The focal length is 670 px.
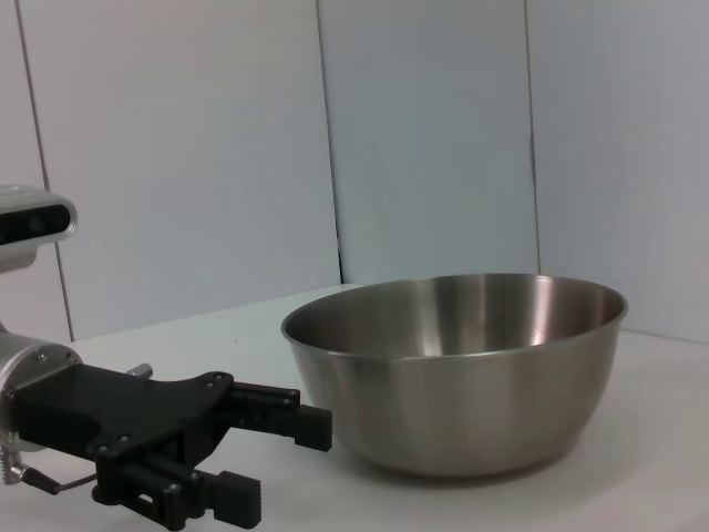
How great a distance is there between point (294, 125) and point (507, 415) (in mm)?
721

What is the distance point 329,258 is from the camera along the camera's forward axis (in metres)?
1.054

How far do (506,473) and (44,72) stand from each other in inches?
27.65

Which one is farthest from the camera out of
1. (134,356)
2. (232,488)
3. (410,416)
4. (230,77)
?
(230,77)

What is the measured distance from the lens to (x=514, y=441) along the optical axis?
370mm

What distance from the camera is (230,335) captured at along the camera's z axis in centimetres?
81.6

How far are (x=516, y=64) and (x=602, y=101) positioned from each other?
0.115m

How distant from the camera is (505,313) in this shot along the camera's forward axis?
50.8cm

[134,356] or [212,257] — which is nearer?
[134,356]

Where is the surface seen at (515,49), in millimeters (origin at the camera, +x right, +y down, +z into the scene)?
(163, -232, 717)

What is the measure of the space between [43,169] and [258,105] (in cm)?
29.9

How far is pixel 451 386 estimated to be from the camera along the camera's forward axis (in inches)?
13.81

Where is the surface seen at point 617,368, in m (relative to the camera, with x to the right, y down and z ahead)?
(0.217, 0.086, 0.573)

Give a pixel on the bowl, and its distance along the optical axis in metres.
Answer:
(456, 371), 0.347 metres

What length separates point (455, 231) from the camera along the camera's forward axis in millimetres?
846

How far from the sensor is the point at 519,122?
0.731m

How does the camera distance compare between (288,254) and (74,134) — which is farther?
(288,254)

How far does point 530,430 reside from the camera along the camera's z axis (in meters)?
0.370
